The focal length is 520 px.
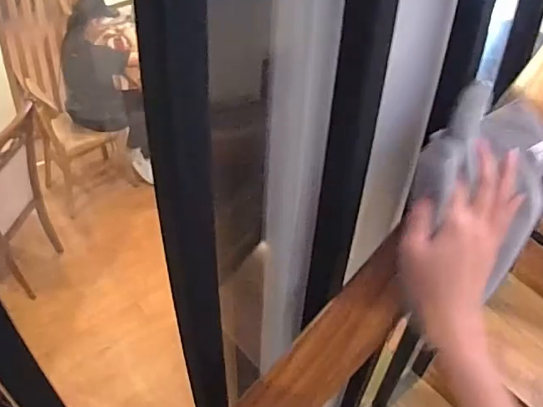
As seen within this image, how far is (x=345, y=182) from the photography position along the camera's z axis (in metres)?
0.44

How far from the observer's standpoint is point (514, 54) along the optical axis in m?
0.55

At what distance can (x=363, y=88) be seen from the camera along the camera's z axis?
1.202 ft

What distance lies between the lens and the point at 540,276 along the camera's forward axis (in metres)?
1.12

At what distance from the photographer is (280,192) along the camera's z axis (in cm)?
46.9

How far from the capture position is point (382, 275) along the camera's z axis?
0.46 metres

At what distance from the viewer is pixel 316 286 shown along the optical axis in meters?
0.53

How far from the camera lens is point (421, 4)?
0.45 meters

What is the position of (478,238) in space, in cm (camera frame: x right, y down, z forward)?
(17.9, 3.0, 42.0)

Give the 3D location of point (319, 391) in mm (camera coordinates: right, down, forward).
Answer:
(44, 172, 450)

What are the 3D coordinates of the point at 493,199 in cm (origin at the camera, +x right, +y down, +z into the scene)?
(19.8, -0.5, 43.3)

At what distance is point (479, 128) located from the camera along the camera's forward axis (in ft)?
1.50
